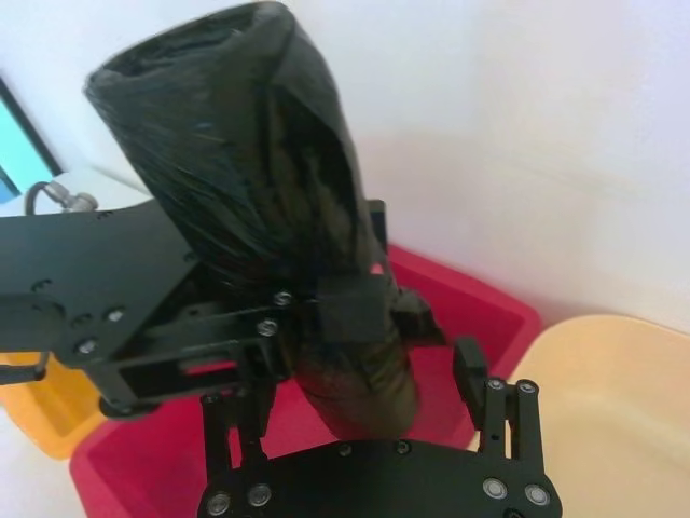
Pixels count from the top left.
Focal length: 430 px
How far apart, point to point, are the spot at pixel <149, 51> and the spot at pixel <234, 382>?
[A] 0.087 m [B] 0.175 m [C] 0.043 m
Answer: A
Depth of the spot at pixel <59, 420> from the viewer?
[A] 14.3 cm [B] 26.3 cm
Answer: B
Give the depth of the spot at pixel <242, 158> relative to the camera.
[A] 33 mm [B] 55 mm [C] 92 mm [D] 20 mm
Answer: C
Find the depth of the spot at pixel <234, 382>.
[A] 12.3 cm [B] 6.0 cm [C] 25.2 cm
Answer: A
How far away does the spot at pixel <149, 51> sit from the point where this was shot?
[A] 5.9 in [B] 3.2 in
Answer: B
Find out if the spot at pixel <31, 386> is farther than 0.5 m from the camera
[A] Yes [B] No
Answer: B
